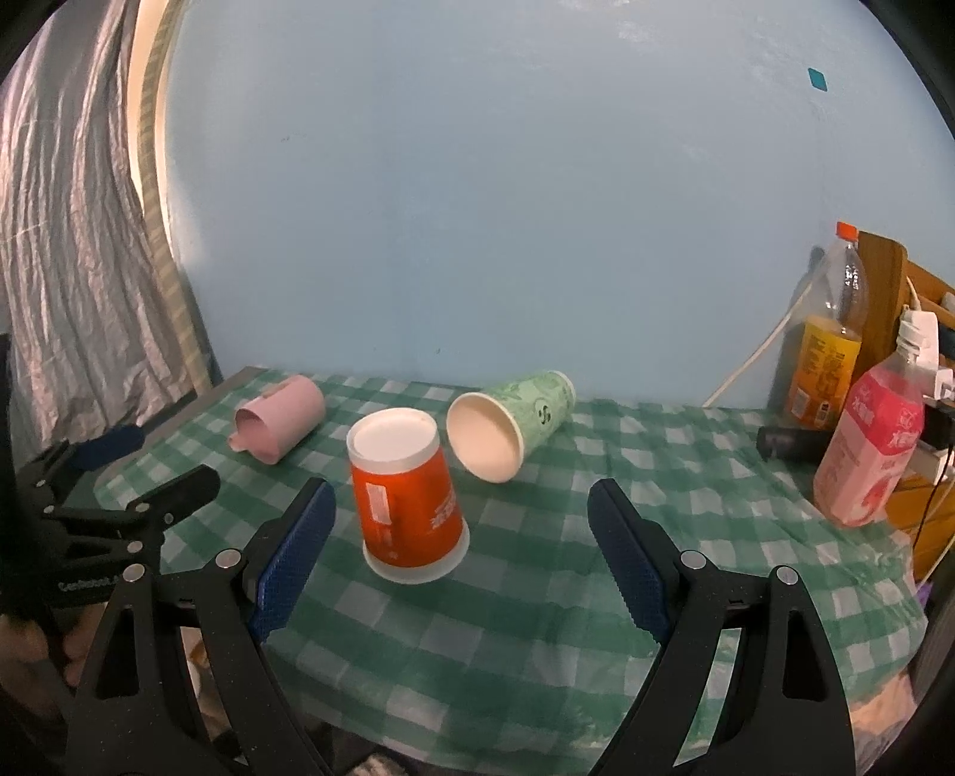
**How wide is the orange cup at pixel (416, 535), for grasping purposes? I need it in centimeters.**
I'd put it at 6 cm.

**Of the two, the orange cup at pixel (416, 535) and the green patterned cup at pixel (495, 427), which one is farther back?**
That would be the green patterned cup.

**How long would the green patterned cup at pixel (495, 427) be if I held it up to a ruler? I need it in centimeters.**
13 cm or so.

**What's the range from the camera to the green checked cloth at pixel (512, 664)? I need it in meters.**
Somewhere near 0.18 m.

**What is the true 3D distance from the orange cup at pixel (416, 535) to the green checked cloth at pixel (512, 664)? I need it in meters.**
They're about 0.11 m apart.

